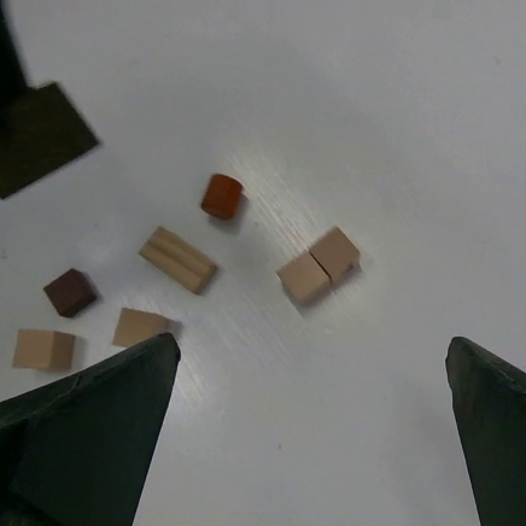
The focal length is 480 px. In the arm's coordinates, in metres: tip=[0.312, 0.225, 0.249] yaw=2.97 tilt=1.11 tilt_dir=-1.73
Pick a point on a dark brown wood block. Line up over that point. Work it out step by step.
Dark brown wood block: at (47, 135)
Going straight down, the gripper lands at: (330, 379)
Error right in the picture ≈ -0.111 m
Error up in the picture ≈ 0.088 m
Picture right, in the arm's axes = (cos(yaw), sin(yaw)) = (cos(2.97), sin(2.97)) = (-0.985, 0.171)
Picture up, in the arm's axes = (-sin(yaw), cos(yaw)) = (-0.171, -0.985)
Move = error right * picture right + error up * picture up = -0.111 * (-0.985, 0.171) + 0.088 * (-0.171, -0.985) = (0.094, -0.106) m
Goal = tip + move = (0.312, 0.225) + (0.094, -0.106) = (0.406, 0.119) m
Length of the move = sqrt(0.094^2 + (-0.106)^2) = 0.142 m
Lined up before the move (within 0.02 m)? 0.142 >= 0.02, so no
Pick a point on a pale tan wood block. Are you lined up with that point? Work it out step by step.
Pale tan wood block: at (305, 280)
Going straight down, the gripper lands at: (330, 379)
Error right in the picture ≈ -0.018 m
Error up in the picture ≈ 0.074 m
Picture right, in the arm's axes = (cos(yaw), sin(yaw)) = (cos(2.97), sin(2.97)) = (-0.985, 0.171)
Picture up, in the arm's axes = (-sin(yaw), cos(yaw)) = (-0.171, -0.985)
Move = error right * picture right + error up * picture up = -0.018 * (-0.985, 0.171) + 0.074 * (-0.171, -0.985) = (0.005, -0.076) m
Goal = tip + move = (0.312, 0.225) + (0.005, -0.076) = (0.317, 0.149) m
Length of the move = sqrt(0.005^2 + (-0.076)^2) = 0.076 m
Lined up (within 0.02 m)? 0.076 >= 0.02, so no
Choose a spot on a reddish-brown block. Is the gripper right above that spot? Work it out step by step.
Reddish-brown block: at (222, 199)
Going straight down, the gripper lands at: (330, 379)
Error right in the picture ≈ -0.088 m
Error up in the picture ≈ 0.143 m
Picture right, in the arm's axes = (cos(yaw), sin(yaw)) = (cos(2.97), sin(2.97)) = (-0.985, 0.171)
Picture up, in the arm's axes = (-sin(yaw), cos(yaw)) = (-0.171, -0.985)
Move = error right * picture right + error up * picture up = -0.088 * (-0.985, 0.171) + 0.143 * (-0.171, -0.985) = (0.062, -0.156) m
Goal = tip + move = (0.312, 0.225) + (0.062, -0.156) = (0.374, 0.069) m
Length of the move = sqrt(0.062^2 + (-0.156)^2) = 0.168 m
Lined up (within 0.02 m)? 0.168 >= 0.02, so no
